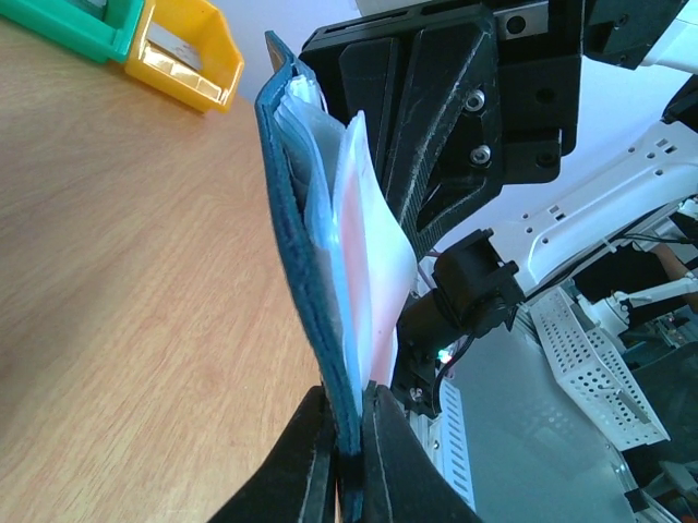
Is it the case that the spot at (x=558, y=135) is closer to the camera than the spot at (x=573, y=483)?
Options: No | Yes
Yes
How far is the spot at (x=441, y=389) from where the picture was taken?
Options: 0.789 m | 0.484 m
0.484 m
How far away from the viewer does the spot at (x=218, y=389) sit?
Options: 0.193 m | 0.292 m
0.292 m
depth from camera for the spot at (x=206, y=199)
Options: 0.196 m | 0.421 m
0.421 m
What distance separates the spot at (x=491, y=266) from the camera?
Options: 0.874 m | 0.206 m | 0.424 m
0.424 m
